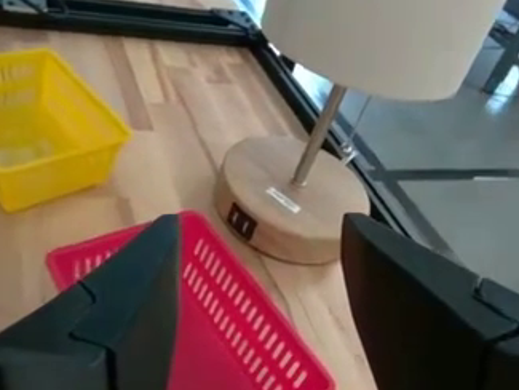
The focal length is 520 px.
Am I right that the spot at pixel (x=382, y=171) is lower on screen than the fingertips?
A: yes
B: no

B

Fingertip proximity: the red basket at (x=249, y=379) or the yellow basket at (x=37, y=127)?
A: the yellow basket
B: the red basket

B

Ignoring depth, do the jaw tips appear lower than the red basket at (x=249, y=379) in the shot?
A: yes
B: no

B

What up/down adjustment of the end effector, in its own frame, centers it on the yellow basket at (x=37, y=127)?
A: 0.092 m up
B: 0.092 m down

B

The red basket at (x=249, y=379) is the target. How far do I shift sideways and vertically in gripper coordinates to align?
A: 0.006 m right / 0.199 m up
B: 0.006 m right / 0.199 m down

B

